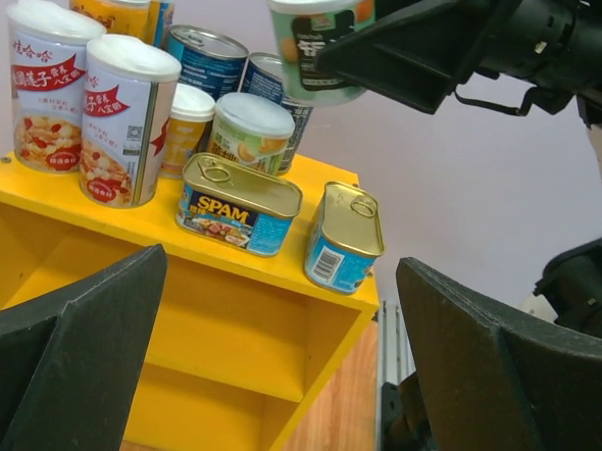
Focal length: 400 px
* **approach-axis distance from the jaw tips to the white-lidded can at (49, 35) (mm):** 186
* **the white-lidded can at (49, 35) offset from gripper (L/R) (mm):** left: 167
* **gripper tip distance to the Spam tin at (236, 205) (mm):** 172
